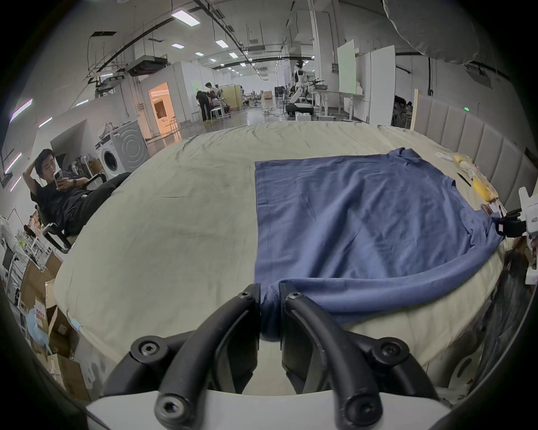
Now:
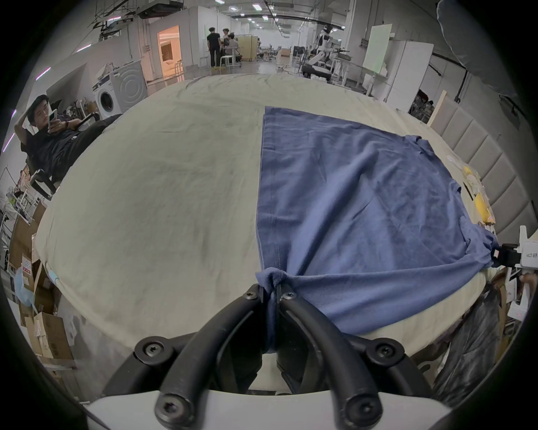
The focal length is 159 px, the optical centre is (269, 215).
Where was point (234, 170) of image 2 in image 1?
[235, 229]
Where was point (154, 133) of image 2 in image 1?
[161, 199]
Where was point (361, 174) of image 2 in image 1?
[348, 208]
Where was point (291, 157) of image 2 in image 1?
[283, 207]
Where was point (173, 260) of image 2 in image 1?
[192, 310]
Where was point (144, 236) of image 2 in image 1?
[165, 292]
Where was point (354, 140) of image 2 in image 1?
[339, 175]
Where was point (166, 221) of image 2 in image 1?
[183, 279]
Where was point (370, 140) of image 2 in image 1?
[355, 170]
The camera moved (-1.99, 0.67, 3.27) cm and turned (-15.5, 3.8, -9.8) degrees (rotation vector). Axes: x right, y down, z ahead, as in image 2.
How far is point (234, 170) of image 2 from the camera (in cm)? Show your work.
Same point in image 1: (235, 229)
Lens distortion: small
Without the rotation = (235, 229) rotated by (15.5, -3.8, 9.8) degrees = (225, 178)
Disparity in x = 225 − 234 = -9 px, too small to triangulate
Depth by eye ≈ 21.9 cm
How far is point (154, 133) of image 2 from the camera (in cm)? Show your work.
Same point in image 1: (161, 199)
Lens distortion: too large to triangulate
Depth by eye ≈ 28.0 cm
